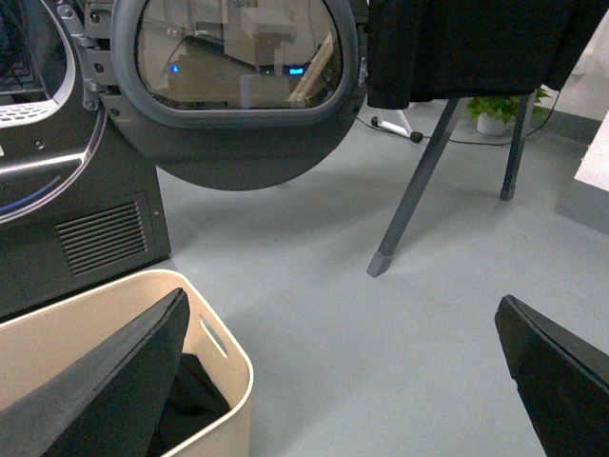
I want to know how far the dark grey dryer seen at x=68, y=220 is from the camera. Roughly 772 mm.
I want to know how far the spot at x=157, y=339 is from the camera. Roughly 81 mm.
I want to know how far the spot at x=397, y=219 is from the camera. Roughly 928 mm.
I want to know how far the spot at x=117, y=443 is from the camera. Roughly 71 mm.
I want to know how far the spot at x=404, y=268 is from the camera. Roughly 974 mm.
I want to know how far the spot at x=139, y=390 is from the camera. Roughly 77 mm.
